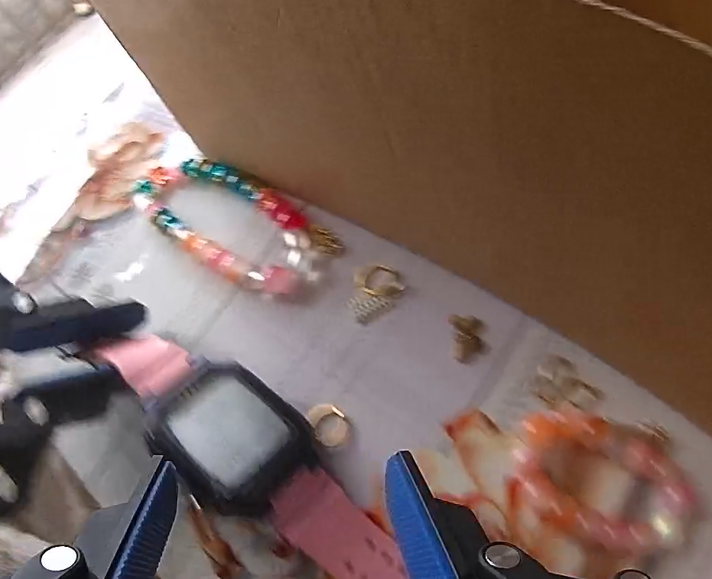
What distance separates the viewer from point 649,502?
13.7cm

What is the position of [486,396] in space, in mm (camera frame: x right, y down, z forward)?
(51, 39, 172)

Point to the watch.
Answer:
(233, 431)

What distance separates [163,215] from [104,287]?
0.054m

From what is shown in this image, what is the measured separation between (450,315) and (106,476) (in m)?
0.174

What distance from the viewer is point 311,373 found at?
0.190 m

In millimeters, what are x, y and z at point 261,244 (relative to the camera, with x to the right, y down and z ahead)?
(-46, -23, 228)

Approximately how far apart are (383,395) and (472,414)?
36 millimetres

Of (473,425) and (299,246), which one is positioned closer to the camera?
(473,425)

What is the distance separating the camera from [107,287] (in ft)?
0.787

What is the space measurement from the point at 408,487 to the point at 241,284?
0.149m

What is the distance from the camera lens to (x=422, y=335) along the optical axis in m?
0.189

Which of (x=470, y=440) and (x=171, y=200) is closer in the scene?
(x=470, y=440)

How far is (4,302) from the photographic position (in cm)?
14.7

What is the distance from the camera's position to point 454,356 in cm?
18.2

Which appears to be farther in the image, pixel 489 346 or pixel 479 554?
pixel 489 346

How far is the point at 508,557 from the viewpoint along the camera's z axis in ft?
0.227

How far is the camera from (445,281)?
0.200 meters
